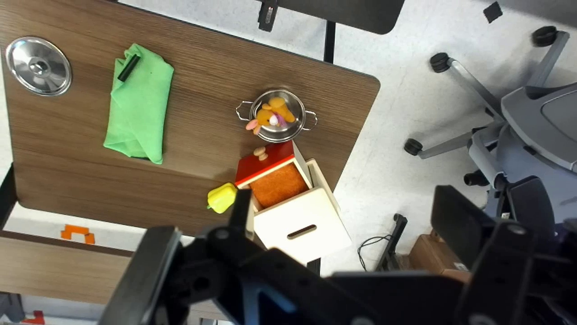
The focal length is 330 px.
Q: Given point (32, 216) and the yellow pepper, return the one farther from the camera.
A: Point (32, 216)
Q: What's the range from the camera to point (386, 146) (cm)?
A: About 147.1cm
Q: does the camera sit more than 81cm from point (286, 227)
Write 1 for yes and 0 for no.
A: 0
